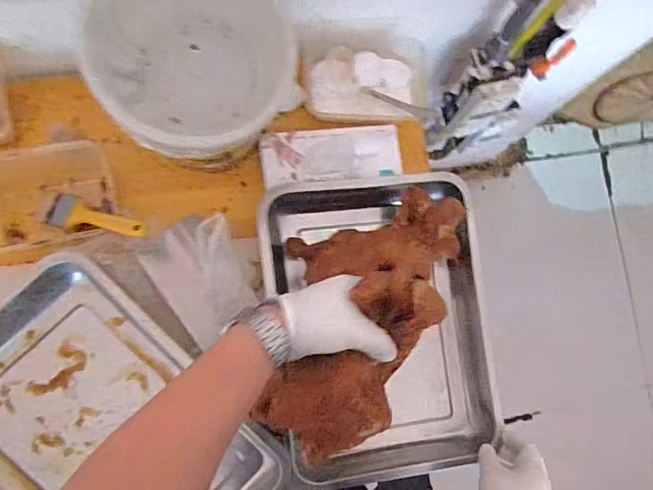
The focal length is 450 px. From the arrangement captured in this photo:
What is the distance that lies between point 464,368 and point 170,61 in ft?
1.71

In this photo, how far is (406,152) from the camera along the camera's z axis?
2.213 feet

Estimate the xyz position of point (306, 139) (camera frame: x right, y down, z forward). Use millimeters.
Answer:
(-24, -140, 625)

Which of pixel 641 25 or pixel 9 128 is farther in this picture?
pixel 641 25

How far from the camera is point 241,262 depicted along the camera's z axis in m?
0.58

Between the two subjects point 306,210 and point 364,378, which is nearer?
point 364,378

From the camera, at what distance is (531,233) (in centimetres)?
155.8

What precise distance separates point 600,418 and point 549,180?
88.3 centimetres

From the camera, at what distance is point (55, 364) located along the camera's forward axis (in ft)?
1.83

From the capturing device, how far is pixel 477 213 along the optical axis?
5.057 ft

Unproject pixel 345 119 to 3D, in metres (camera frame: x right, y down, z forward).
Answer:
(0.029, -0.172, 0.647)

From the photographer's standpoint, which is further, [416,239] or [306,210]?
[306,210]

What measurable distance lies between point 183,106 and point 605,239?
153.6 cm

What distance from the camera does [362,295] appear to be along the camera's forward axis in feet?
1.35

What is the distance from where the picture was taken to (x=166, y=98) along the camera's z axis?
0.50m

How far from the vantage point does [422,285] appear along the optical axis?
1.373 ft

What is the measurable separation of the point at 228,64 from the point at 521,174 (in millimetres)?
1237

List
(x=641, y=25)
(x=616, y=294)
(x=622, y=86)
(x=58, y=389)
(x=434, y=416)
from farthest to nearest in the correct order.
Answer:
(x=616, y=294) → (x=622, y=86) → (x=641, y=25) → (x=434, y=416) → (x=58, y=389)

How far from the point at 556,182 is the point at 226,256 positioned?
1.44 m

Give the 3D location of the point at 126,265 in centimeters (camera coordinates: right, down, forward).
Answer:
(-24.0, 2.6, 55.5)

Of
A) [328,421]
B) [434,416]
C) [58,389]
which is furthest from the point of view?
[434,416]

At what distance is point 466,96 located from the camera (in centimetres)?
75.0

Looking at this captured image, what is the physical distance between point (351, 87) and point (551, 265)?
124.5 cm
